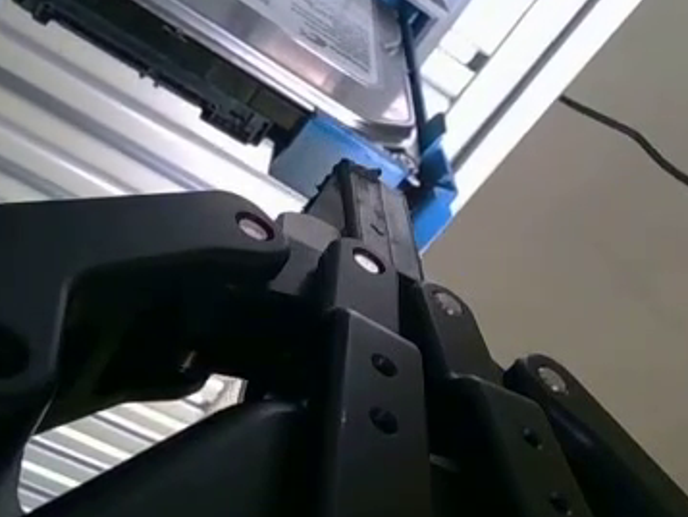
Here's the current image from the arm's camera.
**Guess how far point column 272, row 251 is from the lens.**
Its depth is about 107 mm.

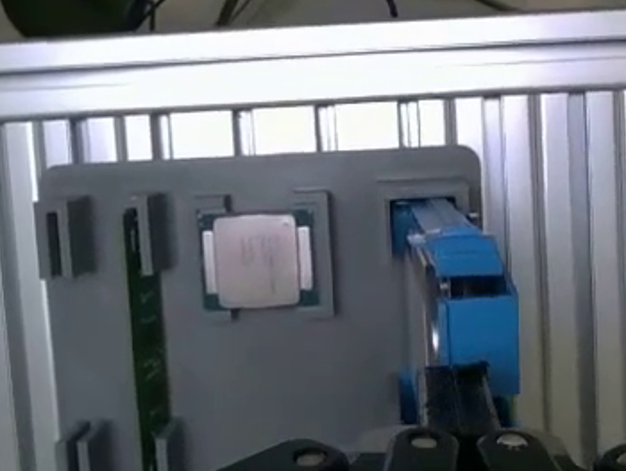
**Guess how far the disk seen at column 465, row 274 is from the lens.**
Its depth is about 185 mm.

